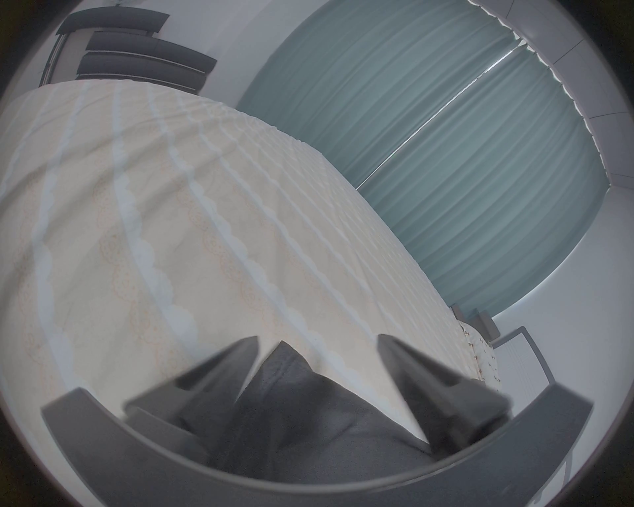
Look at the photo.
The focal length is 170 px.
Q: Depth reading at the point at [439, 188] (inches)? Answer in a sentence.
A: That's 41.5 in.
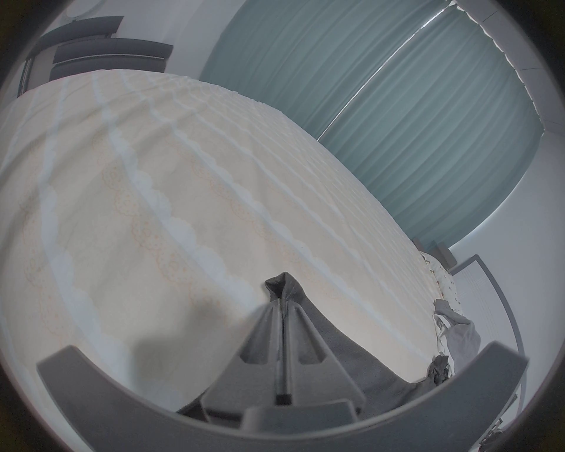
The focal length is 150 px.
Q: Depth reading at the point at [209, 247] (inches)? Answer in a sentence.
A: That's 4.0 in.
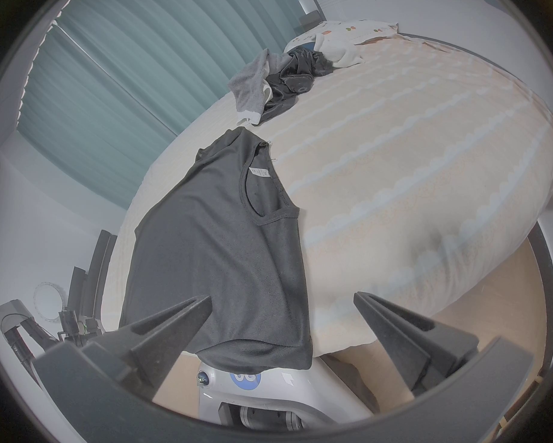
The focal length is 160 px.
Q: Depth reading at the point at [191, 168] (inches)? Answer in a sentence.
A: That's 15.6 in.
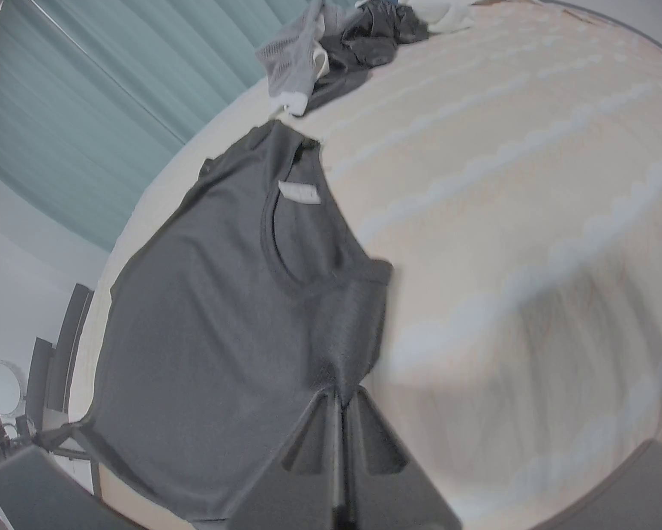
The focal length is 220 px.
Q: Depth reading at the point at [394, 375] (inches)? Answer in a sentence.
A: That's 3.7 in.
